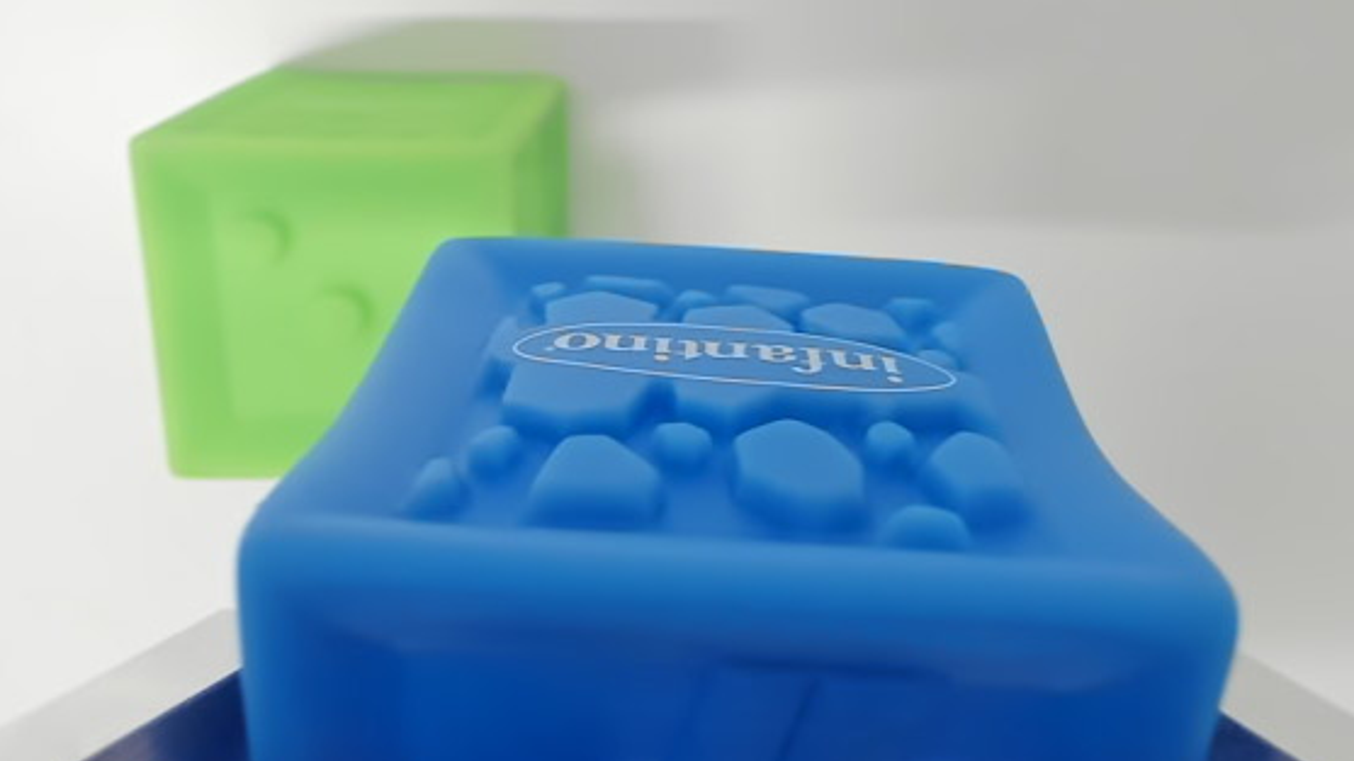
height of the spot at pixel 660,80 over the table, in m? 0.000
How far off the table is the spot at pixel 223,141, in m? 0.048
